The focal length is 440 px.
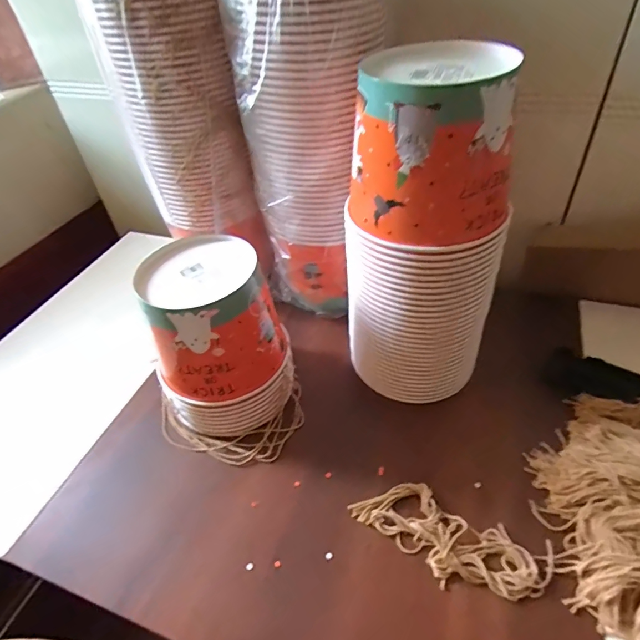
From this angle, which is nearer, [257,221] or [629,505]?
[629,505]

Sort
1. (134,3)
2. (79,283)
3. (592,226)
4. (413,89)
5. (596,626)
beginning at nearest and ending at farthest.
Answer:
(413,89) → (596,626) → (134,3) → (592,226) → (79,283)

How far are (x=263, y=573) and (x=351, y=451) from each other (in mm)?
154

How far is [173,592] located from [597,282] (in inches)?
26.65

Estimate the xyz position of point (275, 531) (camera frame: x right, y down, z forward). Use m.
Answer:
(-0.045, 0.217, 0.449)

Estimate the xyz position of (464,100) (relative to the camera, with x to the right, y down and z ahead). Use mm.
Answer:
(108, -165, 329)

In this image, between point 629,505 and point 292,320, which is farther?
point 292,320

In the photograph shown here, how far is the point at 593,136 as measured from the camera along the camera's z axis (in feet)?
1.881

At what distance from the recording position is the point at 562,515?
1.430 ft

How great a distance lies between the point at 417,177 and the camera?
0.361m

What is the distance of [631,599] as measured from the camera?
1.222ft

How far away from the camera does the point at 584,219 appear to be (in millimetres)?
627

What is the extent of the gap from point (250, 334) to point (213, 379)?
0.064 metres

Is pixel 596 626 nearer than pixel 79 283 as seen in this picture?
Yes

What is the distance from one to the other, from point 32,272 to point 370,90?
2.707ft

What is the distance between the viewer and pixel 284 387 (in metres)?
0.541

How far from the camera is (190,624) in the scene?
0.400 metres

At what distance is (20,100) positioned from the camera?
85.5cm

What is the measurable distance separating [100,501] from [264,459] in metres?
0.185

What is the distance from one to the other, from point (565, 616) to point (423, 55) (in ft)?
1.663

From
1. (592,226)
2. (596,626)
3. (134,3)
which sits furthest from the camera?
(592,226)

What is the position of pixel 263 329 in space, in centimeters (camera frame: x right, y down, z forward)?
(-6.3, 1.0, 48.2)

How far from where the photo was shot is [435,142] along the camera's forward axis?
1.131 ft
